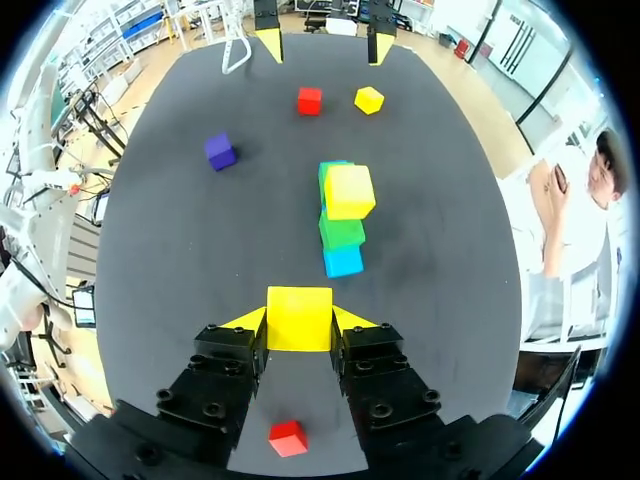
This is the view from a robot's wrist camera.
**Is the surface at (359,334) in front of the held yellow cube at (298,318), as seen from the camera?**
Yes

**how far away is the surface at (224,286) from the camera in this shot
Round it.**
~20 centimetres

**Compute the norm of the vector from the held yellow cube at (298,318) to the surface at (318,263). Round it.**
~12 centimetres

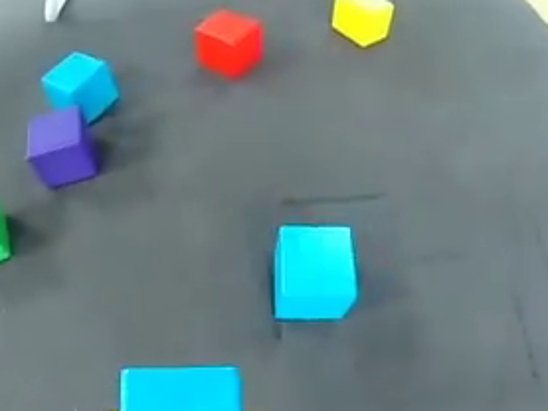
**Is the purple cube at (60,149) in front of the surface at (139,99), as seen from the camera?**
Yes

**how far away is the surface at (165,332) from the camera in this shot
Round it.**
~17 centimetres

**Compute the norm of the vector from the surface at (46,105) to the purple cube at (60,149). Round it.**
~8 centimetres

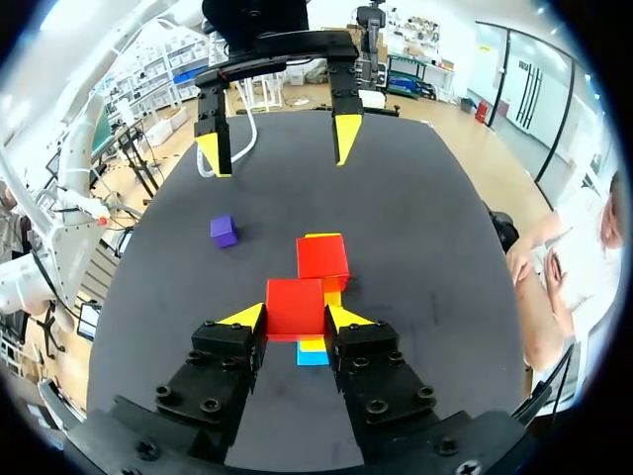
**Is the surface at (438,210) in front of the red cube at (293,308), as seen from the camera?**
No

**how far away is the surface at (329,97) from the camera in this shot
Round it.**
~269 centimetres

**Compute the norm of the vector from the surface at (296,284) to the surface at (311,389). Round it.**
~15 centimetres

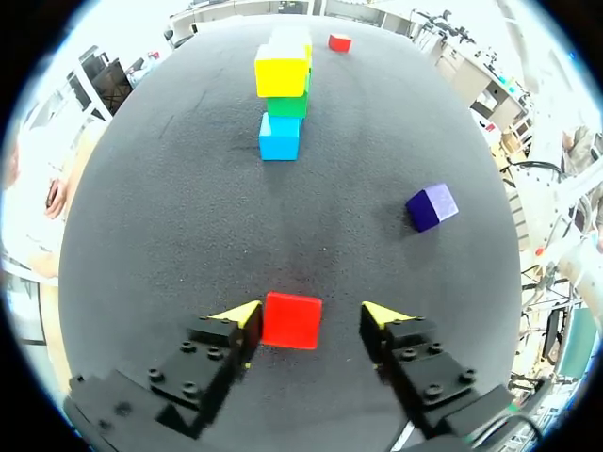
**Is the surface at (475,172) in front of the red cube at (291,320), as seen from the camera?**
No

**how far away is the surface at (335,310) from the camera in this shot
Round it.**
~13 centimetres

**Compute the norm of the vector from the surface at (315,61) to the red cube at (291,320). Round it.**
~34 centimetres

